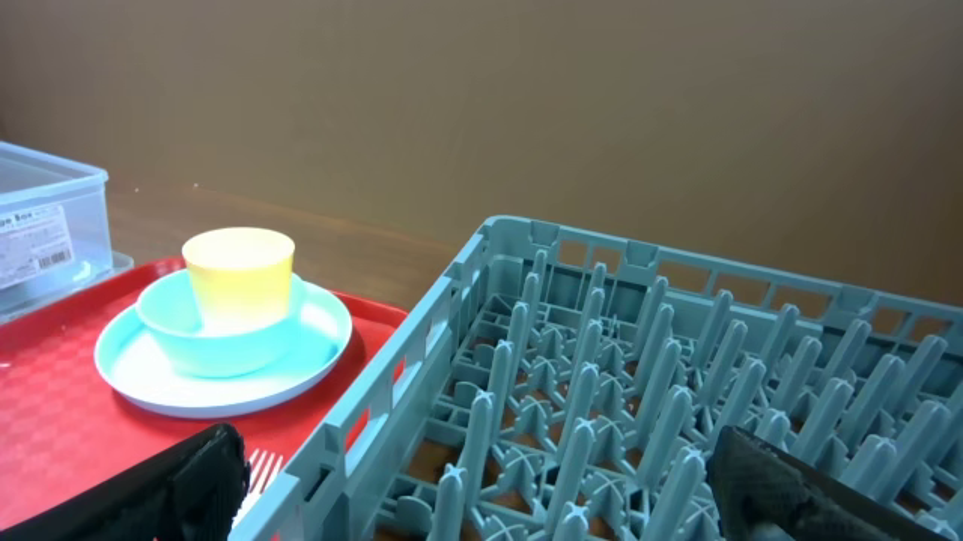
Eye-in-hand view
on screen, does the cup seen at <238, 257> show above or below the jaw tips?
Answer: In the 2D image, the cup seen at <238, 257> is above the jaw tips.
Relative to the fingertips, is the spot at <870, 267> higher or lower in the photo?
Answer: The spot at <870, 267> is higher in the photo.
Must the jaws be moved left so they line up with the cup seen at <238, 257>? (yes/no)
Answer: Yes
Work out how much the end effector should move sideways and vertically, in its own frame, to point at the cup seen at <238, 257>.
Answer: The alignment correction needed for the cup seen at <238, 257> in the gripper's own frame is 18.3 centimeters to the left and 7.5 centimeters down.
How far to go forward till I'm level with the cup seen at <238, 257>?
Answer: The approach-axis offset between the TCP and the cup seen at <238, 257> is 26.6 centimeters.
